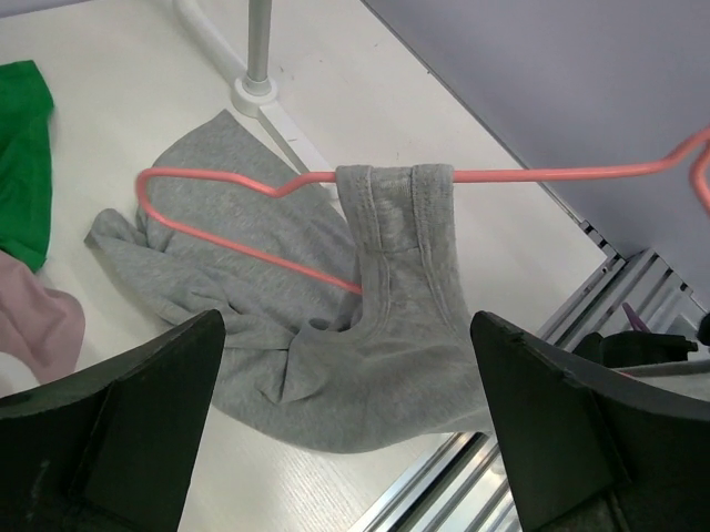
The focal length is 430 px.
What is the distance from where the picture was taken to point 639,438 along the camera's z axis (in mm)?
64

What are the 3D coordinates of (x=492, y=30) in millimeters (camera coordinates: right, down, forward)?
(210, -372, 664)

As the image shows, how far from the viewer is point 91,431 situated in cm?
7.4

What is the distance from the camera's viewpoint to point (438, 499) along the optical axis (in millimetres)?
423

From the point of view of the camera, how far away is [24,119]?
0.455m

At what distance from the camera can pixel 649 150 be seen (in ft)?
1.947

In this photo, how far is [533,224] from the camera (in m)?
0.620

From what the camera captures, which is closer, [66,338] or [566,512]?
[566,512]

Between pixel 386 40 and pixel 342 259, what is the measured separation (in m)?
0.422

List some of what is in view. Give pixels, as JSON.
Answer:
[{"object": "pink hanger", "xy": [556, 174]}]

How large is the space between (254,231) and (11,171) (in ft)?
0.814

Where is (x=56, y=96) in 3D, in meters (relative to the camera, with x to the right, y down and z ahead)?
(-0.348, -0.200, 0.494)

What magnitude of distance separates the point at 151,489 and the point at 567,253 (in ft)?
2.065

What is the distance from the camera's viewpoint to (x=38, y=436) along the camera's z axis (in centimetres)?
6.1

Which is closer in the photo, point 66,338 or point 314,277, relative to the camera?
point 66,338

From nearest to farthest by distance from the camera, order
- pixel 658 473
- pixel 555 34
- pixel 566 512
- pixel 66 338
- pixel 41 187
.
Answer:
1. pixel 658 473
2. pixel 566 512
3. pixel 66 338
4. pixel 41 187
5. pixel 555 34

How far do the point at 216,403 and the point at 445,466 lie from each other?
237 mm

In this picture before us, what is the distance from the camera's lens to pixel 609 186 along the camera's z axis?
65.9 centimetres
